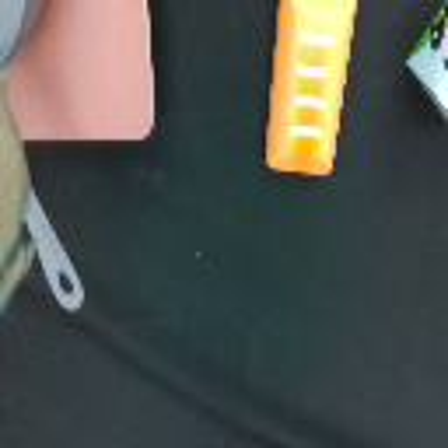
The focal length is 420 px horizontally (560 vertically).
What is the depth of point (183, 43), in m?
0.299
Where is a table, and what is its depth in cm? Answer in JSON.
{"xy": [229, 299], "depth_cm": 36.2}
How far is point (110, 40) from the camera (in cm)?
26.9
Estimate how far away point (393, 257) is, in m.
0.352
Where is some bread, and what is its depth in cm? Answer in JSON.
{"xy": [313, 89], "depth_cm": 28.6}
